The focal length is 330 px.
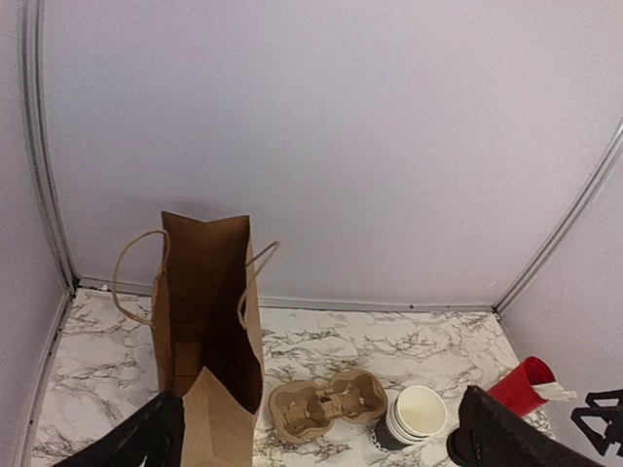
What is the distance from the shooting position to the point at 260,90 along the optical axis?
1.449 ft

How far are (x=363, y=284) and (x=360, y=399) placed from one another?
10.74 inches

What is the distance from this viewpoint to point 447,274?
0.793 meters

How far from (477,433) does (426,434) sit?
16.41 inches

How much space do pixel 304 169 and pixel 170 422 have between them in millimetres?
490

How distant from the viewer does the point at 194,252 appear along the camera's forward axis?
42.0cm

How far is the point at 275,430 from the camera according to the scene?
0.496 metres

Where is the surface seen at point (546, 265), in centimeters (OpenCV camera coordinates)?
(67.1, 7.4, 80.2)

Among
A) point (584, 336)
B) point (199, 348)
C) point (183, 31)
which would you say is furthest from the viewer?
point (584, 336)

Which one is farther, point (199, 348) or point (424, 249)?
point (424, 249)

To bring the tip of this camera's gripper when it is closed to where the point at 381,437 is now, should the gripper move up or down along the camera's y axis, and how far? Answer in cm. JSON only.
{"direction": "down", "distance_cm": 27.9}

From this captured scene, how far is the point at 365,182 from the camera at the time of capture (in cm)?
57.6

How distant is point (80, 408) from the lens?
40.4 cm

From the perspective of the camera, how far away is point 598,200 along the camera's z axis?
25.40 inches

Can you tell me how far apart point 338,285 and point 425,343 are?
0.261 m

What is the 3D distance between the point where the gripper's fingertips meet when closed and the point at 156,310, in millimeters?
264

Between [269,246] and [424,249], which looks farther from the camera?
[424,249]

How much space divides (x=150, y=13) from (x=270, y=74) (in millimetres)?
198

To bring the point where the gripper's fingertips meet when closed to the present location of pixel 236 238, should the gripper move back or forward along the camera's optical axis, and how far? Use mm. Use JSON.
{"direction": "forward", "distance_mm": 330}

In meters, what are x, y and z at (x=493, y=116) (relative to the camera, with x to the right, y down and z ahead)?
(0.322, -0.227, 0.516)

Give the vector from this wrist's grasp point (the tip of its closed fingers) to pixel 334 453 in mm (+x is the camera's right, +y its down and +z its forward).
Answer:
(28, 317, 393)

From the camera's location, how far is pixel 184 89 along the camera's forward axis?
417 mm

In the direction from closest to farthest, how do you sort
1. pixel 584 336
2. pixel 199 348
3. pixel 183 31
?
pixel 183 31, pixel 199 348, pixel 584 336

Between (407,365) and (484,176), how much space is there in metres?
0.438

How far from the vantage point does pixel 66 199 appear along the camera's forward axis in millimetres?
490

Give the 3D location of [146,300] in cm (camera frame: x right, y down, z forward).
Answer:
(-35.9, 12.6, 62.0)
